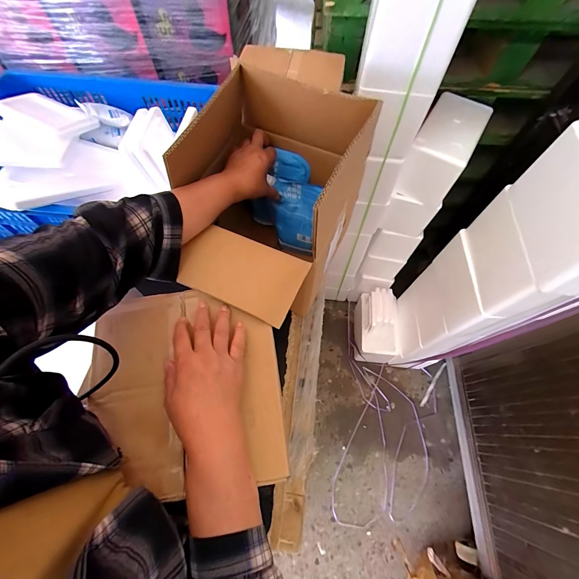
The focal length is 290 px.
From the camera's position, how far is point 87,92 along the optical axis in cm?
78.1

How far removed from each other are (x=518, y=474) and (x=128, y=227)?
114.0 centimetres

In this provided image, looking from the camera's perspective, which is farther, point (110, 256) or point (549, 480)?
point (549, 480)

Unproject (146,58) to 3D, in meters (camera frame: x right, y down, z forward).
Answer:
(-0.454, -0.730, 0.934)

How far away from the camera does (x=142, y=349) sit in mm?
406

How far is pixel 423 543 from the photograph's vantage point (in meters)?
1.121

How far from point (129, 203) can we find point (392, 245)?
2.952 ft

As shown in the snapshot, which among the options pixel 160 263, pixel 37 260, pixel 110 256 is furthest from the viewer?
pixel 160 263

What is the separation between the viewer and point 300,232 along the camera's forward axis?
653 millimetres

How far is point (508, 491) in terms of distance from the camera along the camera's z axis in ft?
2.841

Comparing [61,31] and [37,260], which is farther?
[61,31]

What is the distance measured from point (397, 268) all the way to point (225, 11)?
1004mm

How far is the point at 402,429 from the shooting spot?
51.01 inches

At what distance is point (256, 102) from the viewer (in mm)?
566

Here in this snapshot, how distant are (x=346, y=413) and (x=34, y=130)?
4.667ft

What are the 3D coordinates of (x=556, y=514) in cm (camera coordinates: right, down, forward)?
(64.9, 54.9, 72.1)

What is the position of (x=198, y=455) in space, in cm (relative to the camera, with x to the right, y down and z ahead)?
(-9.4, 16.9, 29.6)

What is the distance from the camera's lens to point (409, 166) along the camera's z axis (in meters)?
0.790

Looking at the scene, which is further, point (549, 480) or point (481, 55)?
point (481, 55)

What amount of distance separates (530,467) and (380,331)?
1.987ft

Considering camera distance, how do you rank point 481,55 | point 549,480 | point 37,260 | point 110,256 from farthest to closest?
point 481,55 → point 549,480 → point 110,256 → point 37,260

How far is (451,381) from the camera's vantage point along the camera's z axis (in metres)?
1.206

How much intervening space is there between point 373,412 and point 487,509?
0.477 metres
